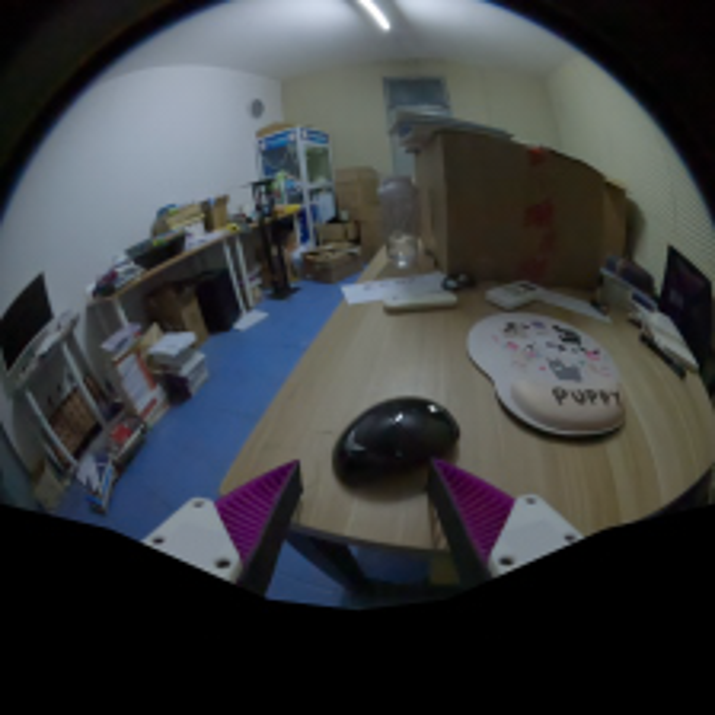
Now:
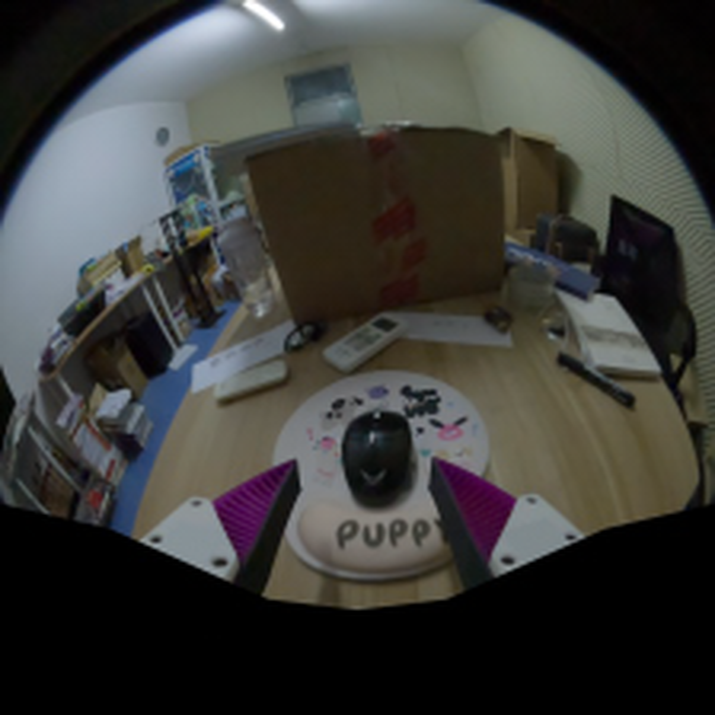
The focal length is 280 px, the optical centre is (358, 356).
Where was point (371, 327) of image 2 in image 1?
[518, 286]
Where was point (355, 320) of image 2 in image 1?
[498, 282]
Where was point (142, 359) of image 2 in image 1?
[207, 312]
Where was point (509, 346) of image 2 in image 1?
[610, 323]
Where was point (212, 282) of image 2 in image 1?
[290, 258]
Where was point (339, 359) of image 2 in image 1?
[503, 297]
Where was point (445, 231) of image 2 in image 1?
[569, 231]
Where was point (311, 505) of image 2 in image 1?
[518, 382]
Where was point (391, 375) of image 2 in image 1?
[541, 317]
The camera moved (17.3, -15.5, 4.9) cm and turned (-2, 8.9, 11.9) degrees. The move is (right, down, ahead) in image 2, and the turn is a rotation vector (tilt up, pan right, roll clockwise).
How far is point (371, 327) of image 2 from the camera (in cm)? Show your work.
Same point in image 1: (518, 286)
Lens distortion: too large to triangulate
Depth ≈ 43.9 cm
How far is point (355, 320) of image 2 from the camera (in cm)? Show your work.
Same point in image 1: (498, 282)
Lens distortion: too large to triangulate
Depth ≈ 49.4 cm
